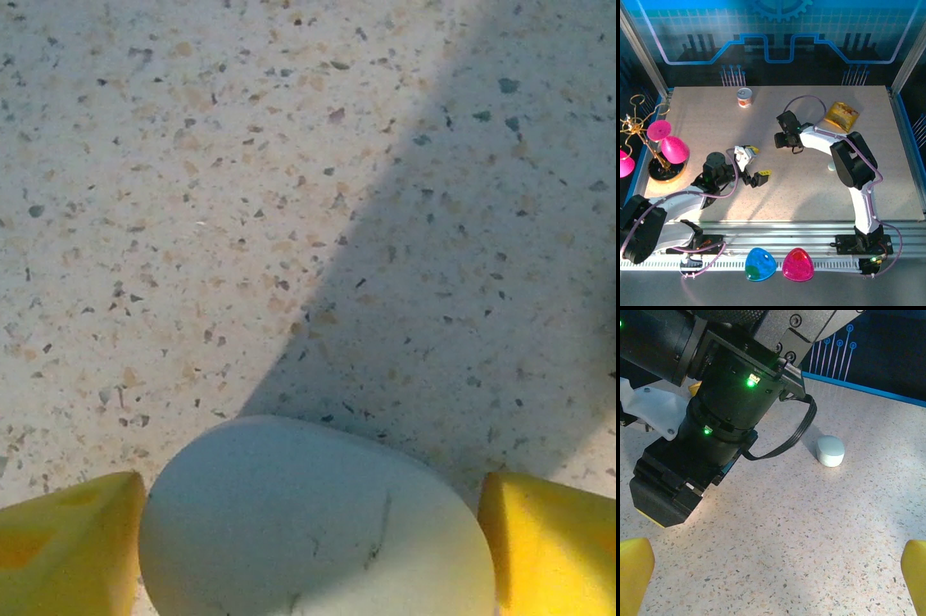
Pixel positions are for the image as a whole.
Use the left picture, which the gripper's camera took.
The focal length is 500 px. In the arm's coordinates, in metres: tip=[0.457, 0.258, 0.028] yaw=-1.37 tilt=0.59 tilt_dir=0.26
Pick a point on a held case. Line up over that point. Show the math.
Held case: pixel (317, 513)
Going straight down, the gripper lands at: (313, 499)
Offset right in the picture ≈ 0.001 m
Offset up in the picture ≈ 0.002 m
Picture right, in the arm's axes = (cos(yaw), sin(yaw)) = (cos(-1.37), sin(-1.37)) = (0.199, -0.980)
Picture up, in the arm's axes = (-sin(yaw), cos(yaw)) = (0.980, 0.199)
Move = offset right · picture right + offset up · picture up = 0.001 · (0.199, -0.980) + 0.002 · (0.980, 0.199) = (0.002, -0.001) m
Goal = tip + move = (0.457, 0.258) + (0.002, -0.001) = (0.459, 0.257) m
Distance to move = √(0.002² + (-0.001)²) = 0.002 m
Lined up before the move (within 0.02 m)? 0.002 < 0.02, so yes
